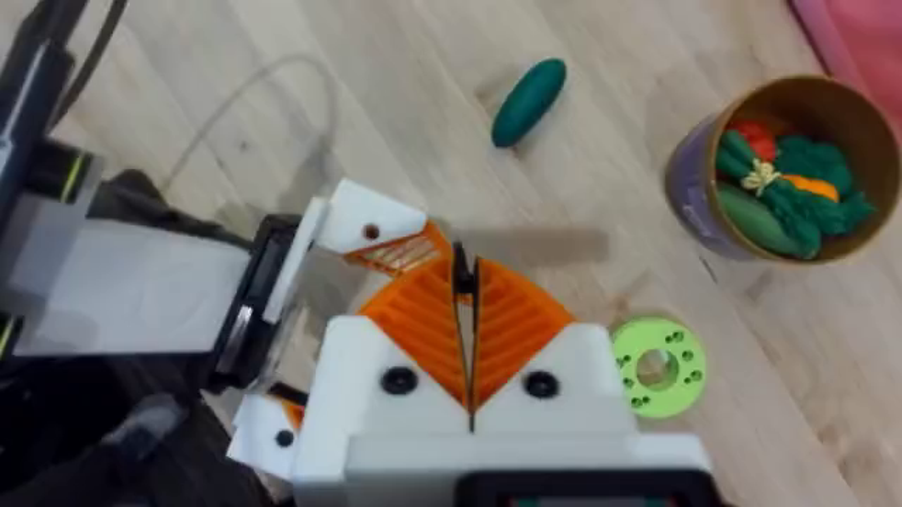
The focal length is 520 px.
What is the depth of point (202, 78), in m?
0.464
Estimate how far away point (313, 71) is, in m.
0.465
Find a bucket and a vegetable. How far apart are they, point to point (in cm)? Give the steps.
Bucket: at (782, 161), depth ≈ 40.6 cm
Vegetable: at (529, 103), depth ≈ 43.6 cm
Offset in the image plane ≈ 20.3 cm
Depth offset = 43.6 - 40.6 = 3.0 cm
Distance = sqrt(offset in the image plane^2 + depth offset^2) = sqrt(20.3^2 + 3.0^2) = 20.5 cm
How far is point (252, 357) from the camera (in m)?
0.287
